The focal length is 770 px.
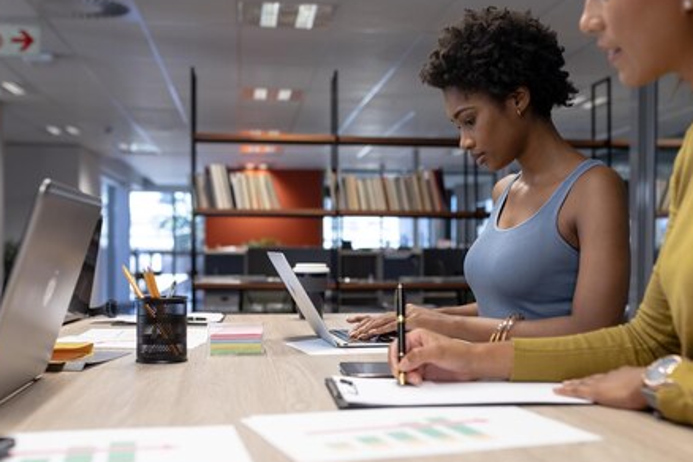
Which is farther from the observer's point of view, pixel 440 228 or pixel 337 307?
pixel 440 228

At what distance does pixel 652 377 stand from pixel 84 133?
1024cm

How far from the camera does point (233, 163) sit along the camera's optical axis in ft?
43.5

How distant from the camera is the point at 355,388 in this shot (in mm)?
1038

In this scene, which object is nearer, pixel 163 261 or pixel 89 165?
pixel 89 165

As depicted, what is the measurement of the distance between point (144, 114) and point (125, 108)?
372 mm

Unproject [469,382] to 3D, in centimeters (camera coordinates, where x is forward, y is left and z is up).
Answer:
(109, -18, -22)

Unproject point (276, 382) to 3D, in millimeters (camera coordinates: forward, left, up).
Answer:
(1150, 105, -225)

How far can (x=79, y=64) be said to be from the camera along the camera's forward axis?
655cm

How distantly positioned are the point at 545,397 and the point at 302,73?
6.03 meters

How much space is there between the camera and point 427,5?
16.2 ft

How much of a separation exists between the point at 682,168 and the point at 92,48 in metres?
5.71

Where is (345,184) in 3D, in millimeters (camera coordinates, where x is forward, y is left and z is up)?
(5312, 4, 318)

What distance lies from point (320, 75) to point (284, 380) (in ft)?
19.2

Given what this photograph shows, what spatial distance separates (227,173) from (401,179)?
1194mm

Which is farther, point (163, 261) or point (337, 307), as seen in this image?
point (163, 261)

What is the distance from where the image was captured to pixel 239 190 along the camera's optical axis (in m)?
5.17

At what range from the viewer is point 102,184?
13.0m

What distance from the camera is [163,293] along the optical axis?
1658 millimetres

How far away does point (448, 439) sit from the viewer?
2.53ft

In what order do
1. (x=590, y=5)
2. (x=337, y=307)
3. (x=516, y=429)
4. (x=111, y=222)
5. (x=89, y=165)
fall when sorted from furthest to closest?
(x=111, y=222), (x=89, y=165), (x=337, y=307), (x=590, y=5), (x=516, y=429)

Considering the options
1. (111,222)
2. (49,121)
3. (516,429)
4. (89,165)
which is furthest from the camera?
(111,222)

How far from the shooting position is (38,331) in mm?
1049
